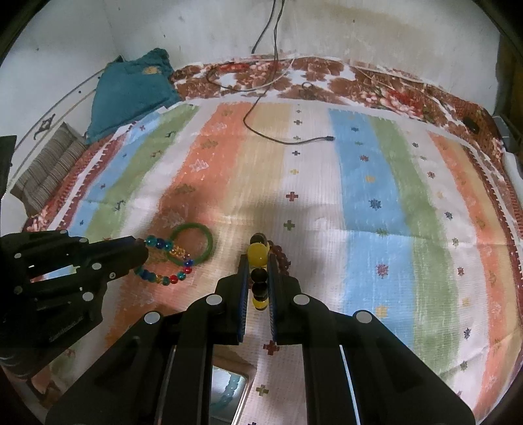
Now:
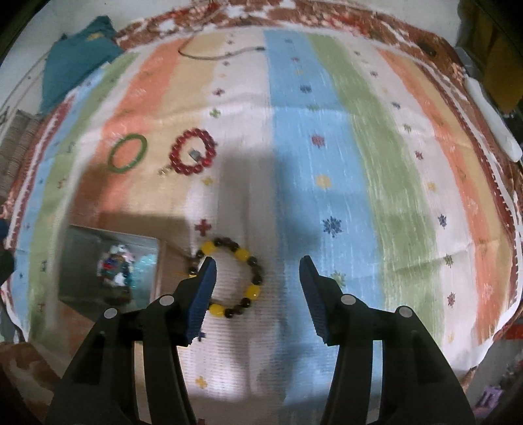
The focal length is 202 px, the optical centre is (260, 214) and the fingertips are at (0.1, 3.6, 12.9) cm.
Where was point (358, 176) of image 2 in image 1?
[409, 303]
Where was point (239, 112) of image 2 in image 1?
[314, 230]
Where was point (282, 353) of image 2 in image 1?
out of view
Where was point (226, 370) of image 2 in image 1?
out of view
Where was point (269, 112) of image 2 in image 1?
[343, 236]
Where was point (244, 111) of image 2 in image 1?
[319, 230]
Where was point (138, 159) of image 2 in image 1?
[203, 256]
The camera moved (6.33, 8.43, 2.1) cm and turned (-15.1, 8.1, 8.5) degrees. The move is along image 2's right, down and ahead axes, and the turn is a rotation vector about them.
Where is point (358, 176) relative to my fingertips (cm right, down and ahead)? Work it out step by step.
Same point in image 1: (409, 303)
Lens distortion: too large to triangulate
Depth by eye: about 23.0 cm
Right of the camera: about 12.3 cm
Down from the camera: about -4.8 cm
Offset = (right, down, depth) - fingertips = (12.3, -4.8, 23.0) - (0.1, 3.6, 12.9) = (12.2, -8.4, 10.1) cm
Between the fingers? no
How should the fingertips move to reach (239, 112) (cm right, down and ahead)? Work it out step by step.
Same point in image 1: (314, 230)
Lens distortion: too large to triangulate
Depth by eye: about 26.4 cm
Right of the camera: about -3.1 cm
Down from the camera: about -14.7 cm
Offset = (right, down, depth) - fingertips = (-3.1, -14.7, 26.4) - (0.1, 3.6, 12.9) = (-3.2, -18.3, 13.5) cm
Between the fingers? no
